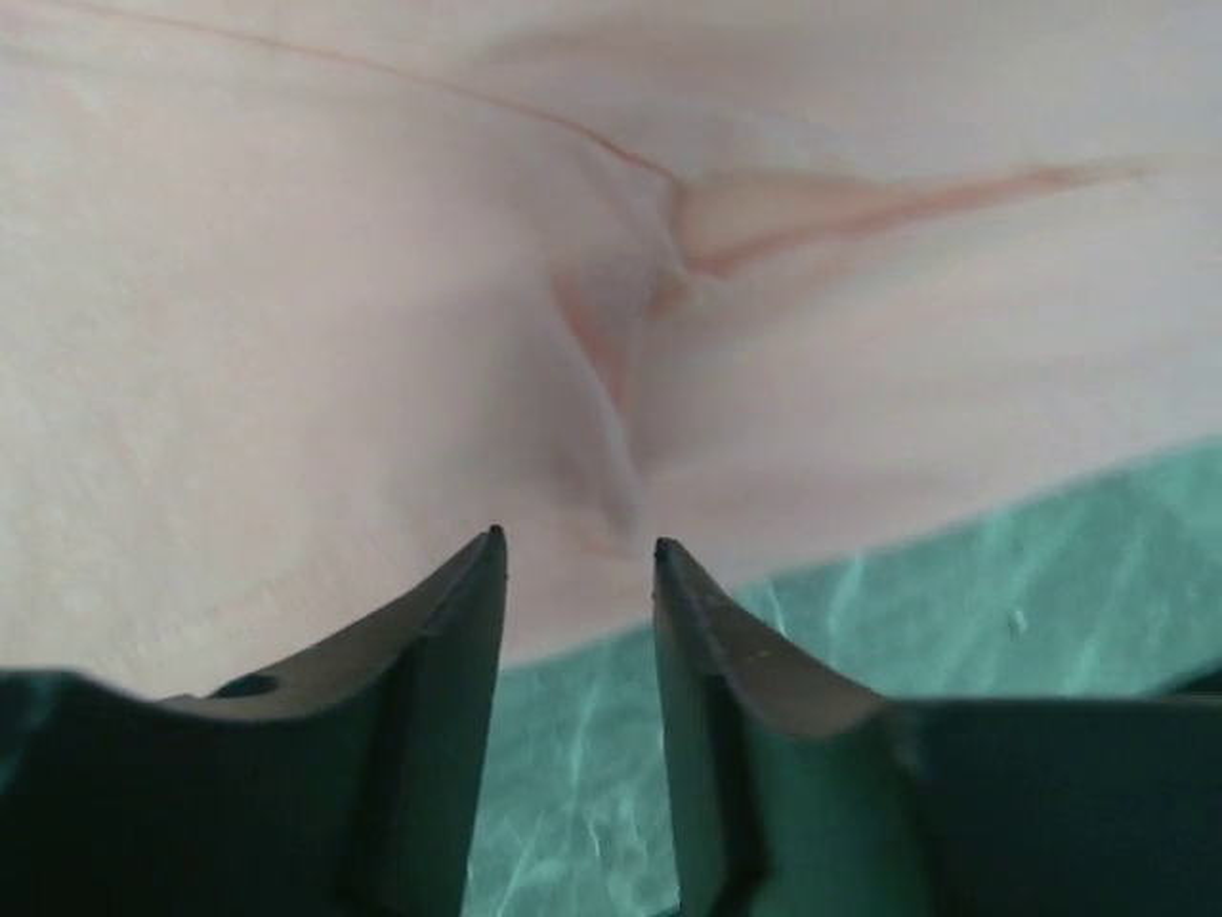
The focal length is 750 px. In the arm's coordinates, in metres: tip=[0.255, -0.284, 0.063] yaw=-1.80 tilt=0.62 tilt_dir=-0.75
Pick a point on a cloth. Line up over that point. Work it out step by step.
Cloth: pixel (778, 285)
Going straight down, the gripper lands at: (524, 468)
Gap right in the image ≈ 0.068 m
Gap up in the image ≈ 0.045 m
Image right, in the arm's axes = (cos(yaw), sin(yaw)) = (cos(-1.80), sin(-1.80)) = (-0.227, -0.974)
Image up, in the arm's axes = (-sin(yaw), cos(yaw)) = (0.974, -0.227)
Move = gap right × image right + gap up × image up = 0.068 × (-0.227, -0.974) + 0.045 × (0.974, -0.227) = (0.028, -0.076) m
Goal = tip + move = (0.255, -0.284) + (0.028, -0.076) = (0.283, -0.360) m
Length of the move = √(0.028² + (-0.076)²) = 0.081 m
Lined up to begin with (within 0.02 m)? 0.081 ≥ 0.02, so no
